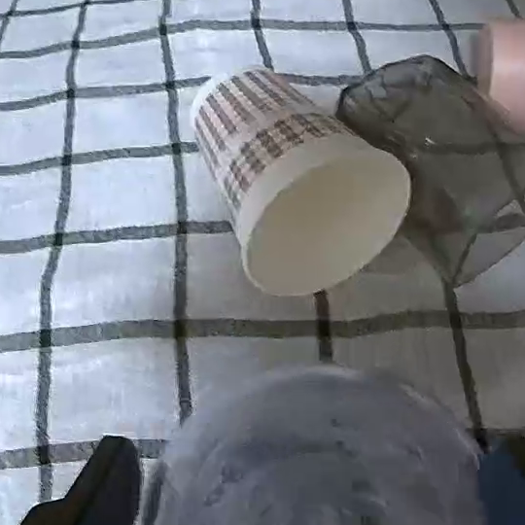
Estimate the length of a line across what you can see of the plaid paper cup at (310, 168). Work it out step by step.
Physical span ~ 5.9 cm
Opposite edges: (225, 201), (371, 145)
Span in pixels = sqrt((371 - 225)**2 + (201 - 145)**2) = 156 px
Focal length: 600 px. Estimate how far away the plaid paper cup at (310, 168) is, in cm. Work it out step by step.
Depth = focal length * physical span / span in pixels = 600 * 5.9 / 156 = 22.7 cm
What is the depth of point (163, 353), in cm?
24.3
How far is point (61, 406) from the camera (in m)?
0.23
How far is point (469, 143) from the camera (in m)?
0.24
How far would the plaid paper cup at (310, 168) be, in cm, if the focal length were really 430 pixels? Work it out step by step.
Depth = focal length * physical span / span in pixels = 430 * 5.9 / 156 = 16.3 cm
